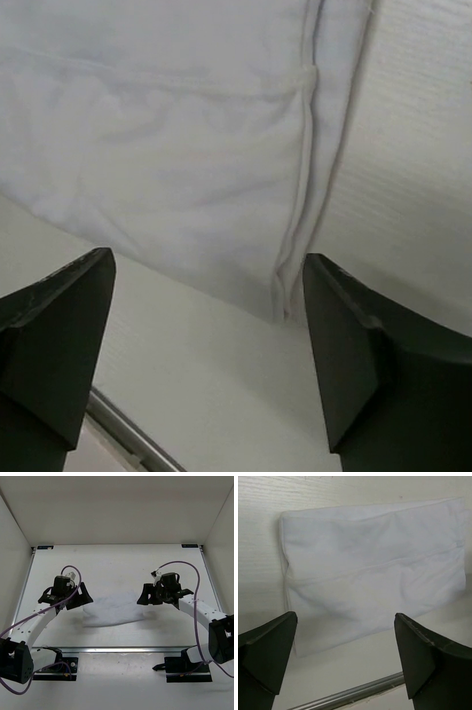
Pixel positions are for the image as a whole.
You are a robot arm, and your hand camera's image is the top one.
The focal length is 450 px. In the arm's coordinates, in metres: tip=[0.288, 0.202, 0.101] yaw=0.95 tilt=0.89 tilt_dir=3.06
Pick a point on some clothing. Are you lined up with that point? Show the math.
Clothing: pixel (146, 104)
Spot straight below the gripper: (304, 222)
Gap right in the picture ≈ -0.095 m
Gap up in the picture ≈ 0.059 m
Picture right, in the arm's axes = (cos(yaw), sin(yaw)) = (cos(0.95), sin(0.95)) = (0.582, 0.813)
Picture up, in the arm's axes = (-sin(yaw), cos(yaw)) = (-0.813, 0.582)
Move = gap right × picture right + gap up × picture up = -0.095 × (0.582, 0.813) + 0.059 × (-0.813, 0.582) = (-0.103, -0.043) m
New position = tip + move = (0.288, 0.202) + (-0.103, -0.043) = (0.185, 0.159) m
Distance to move = √((-0.103)² + (-0.043)²) = 0.112 m
Lined up (within 0.02 m)? 0.112 ≥ 0.02, so no
